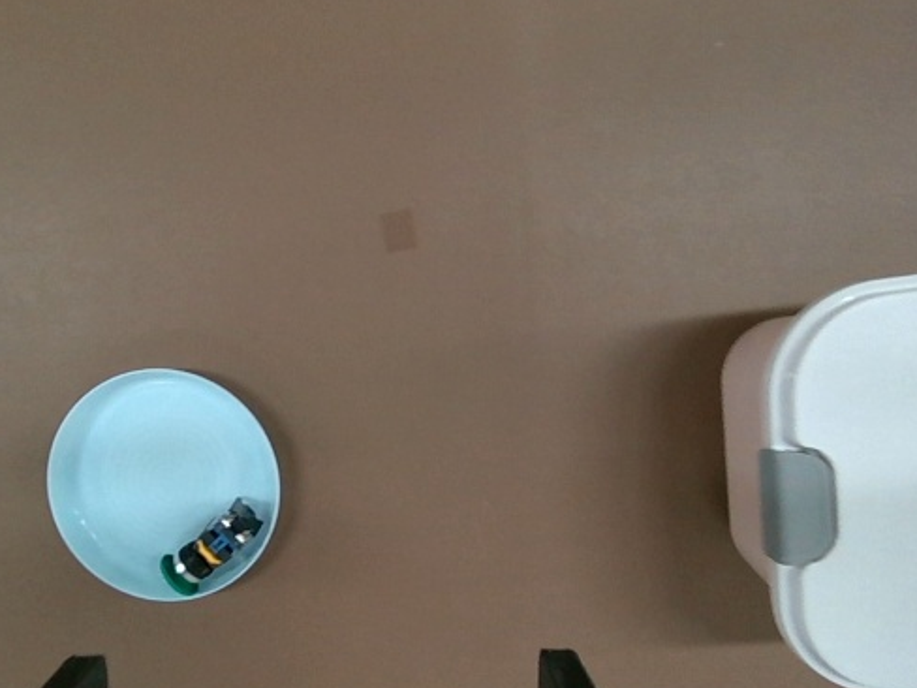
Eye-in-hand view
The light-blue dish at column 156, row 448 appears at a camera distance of 0.577 m.
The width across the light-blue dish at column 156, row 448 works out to 0.184 m.
